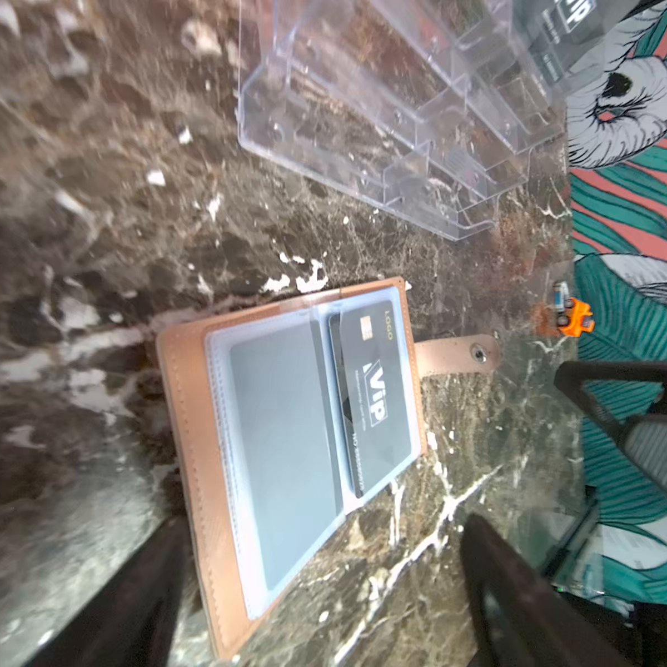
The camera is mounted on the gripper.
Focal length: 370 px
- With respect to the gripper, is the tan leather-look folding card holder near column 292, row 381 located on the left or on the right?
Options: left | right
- left
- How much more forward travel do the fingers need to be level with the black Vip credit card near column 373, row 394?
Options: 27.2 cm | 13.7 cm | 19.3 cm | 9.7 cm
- 9.7 cm
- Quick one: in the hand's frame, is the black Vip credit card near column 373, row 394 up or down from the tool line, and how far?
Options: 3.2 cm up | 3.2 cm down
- 3.2 cm down
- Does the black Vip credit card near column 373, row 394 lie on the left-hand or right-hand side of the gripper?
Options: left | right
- right
